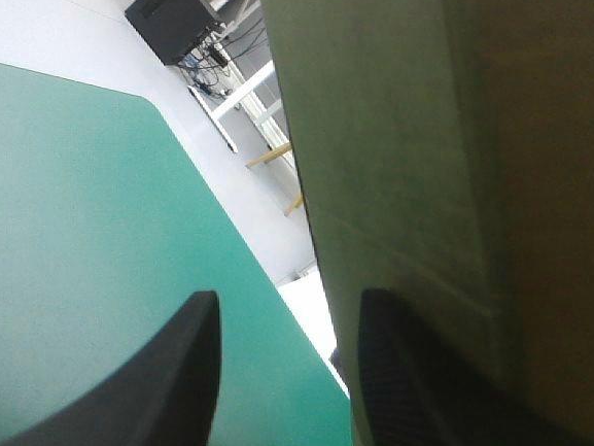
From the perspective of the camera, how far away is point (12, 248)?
442 millimetres

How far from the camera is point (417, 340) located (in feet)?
0.305

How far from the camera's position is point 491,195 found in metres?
0.080

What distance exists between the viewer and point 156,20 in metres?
3.324

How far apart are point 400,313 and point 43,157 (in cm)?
53.7

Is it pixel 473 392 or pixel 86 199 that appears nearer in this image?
pixel 473 392

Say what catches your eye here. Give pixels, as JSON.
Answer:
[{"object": "board", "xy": [425, 176]}]

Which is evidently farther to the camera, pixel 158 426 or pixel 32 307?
pixel 32 307

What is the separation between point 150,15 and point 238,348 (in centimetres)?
321.8

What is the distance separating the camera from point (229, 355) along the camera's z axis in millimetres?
602

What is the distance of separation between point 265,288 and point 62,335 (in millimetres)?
377

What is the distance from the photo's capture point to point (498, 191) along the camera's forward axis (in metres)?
0.080

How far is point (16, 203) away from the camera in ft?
1.559

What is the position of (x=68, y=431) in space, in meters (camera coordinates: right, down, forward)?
(-0.029, 0.026, 0.067)

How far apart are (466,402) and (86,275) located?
1.560 feet

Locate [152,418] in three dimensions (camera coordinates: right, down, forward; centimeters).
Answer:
(-1.9, 2.6, 7.0)

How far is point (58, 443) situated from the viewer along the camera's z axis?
6.4cm
